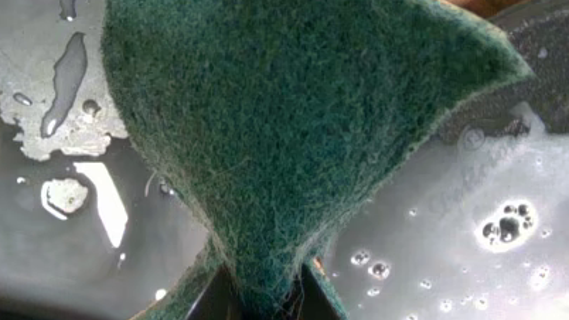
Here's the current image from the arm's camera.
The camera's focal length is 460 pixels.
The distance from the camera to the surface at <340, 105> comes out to 7.7cm.
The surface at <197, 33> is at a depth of 7.7cm.
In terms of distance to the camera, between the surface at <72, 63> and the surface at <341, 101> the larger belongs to the surface at <72, 63>.
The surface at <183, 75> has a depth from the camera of 7.9cm.
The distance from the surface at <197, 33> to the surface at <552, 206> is 27.6cm.
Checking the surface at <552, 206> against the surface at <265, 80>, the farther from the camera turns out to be the surface at <552, 206>.
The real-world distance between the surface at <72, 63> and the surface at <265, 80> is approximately 17.4cm.
